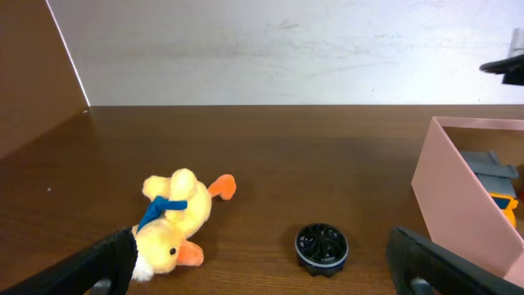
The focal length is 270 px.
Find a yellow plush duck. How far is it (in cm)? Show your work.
Location: (178, 195)
Edges: (169, 271), (192, 173)
Apparent size = √((192 - 169)² + (271 - 173)²) = 101 px
True size ≈ 9.8 cm
Depth = focal length × true size / apparent size = 270 × 9.8 / 101 = 26.2 cm
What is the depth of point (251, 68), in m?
0.591
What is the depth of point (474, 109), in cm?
55.1
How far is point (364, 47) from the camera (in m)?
0.540
